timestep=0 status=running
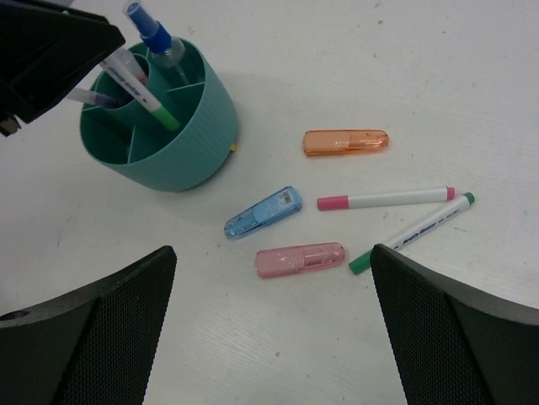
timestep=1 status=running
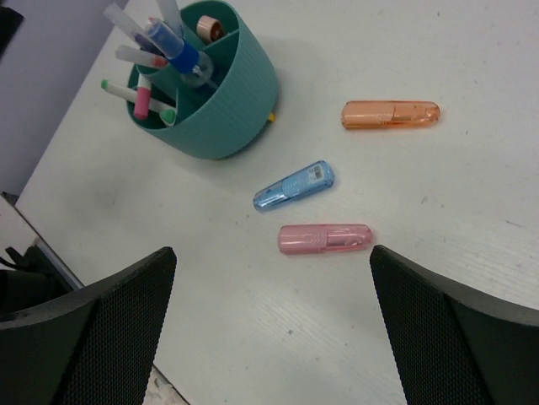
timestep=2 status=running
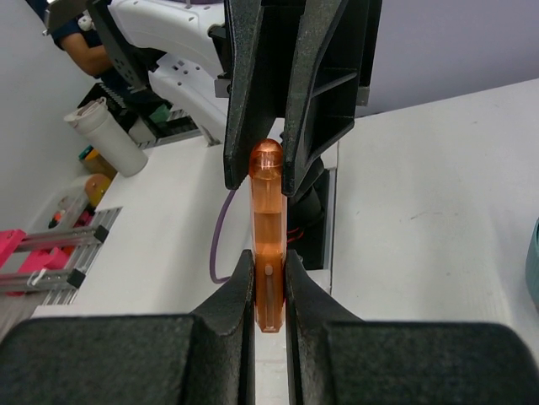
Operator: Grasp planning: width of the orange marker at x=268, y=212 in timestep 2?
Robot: 0.012 m
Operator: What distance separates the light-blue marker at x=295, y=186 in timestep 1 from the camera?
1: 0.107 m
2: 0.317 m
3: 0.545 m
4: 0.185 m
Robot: 2
